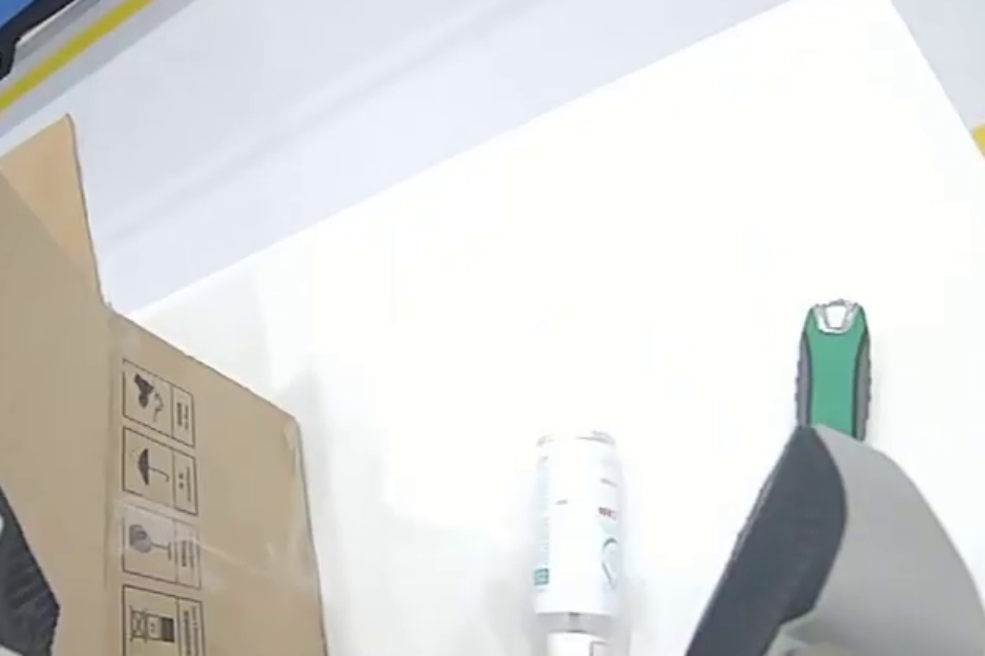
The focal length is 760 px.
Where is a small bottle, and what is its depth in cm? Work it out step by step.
Pixel: (576, 584)
Endpoints: (534, 578), (622, 578)
Size in the image = 622 − 534 = 88 px
Real size ≈ 3.9 cm
Distance = focal length × real size ÷ size in the image = 760 × 3.9 ÷ 88 = 33.7 cm
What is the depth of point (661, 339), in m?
0.394
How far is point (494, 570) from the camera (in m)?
0.400
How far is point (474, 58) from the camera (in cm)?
148.5
